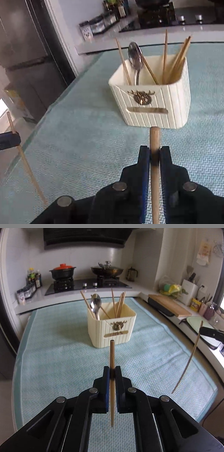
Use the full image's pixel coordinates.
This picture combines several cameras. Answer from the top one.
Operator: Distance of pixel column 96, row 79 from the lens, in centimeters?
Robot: Depth: 70.8 centimeters.
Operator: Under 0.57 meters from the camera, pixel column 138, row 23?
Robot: no
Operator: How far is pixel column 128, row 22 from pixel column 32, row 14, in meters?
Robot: I'd say 0.612 meters.
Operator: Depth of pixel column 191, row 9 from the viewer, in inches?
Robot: About 35.9 inches from the camera.
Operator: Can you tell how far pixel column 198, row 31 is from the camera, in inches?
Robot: Depth: 24.6 inches.
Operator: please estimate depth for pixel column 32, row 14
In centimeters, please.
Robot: Roughly 87.5 centimeters from the viewpoint.
